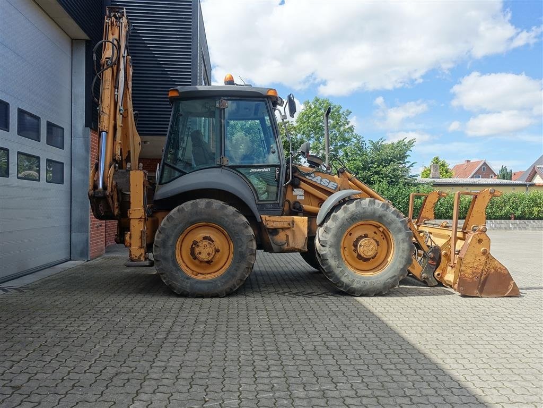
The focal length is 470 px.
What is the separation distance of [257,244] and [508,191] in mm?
38956

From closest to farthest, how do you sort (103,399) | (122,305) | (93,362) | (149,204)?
(103,399) → (93,362) → (122,305) → (149,204)

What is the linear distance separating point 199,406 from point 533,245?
53.0ft

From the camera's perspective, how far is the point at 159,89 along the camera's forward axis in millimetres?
11859

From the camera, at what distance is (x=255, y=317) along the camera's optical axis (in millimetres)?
5402

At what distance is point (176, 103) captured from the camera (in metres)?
6.91

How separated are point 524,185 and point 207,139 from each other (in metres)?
42.5

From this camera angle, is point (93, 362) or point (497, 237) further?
point (497, 237)

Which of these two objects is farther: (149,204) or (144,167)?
(144,167)

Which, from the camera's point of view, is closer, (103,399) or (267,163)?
(103,399)

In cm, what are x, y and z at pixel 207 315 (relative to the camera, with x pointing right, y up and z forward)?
(-75, -130, 547)

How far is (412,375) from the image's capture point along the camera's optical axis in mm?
3633

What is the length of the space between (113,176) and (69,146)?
3926 mm

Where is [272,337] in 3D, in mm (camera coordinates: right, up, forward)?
(8, -1321, 4637)

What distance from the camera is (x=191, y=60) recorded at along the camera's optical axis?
11914mm

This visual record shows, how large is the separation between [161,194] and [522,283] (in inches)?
244

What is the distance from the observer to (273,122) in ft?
22.5

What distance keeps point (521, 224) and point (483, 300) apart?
21668 millimetres

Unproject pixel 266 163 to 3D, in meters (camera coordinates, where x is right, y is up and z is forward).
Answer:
(-0.07, 0.60, 6.86)

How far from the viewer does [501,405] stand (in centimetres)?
310

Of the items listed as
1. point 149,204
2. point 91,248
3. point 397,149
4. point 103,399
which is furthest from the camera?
point 397,149

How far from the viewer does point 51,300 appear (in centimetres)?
615

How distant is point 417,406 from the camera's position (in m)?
3.09
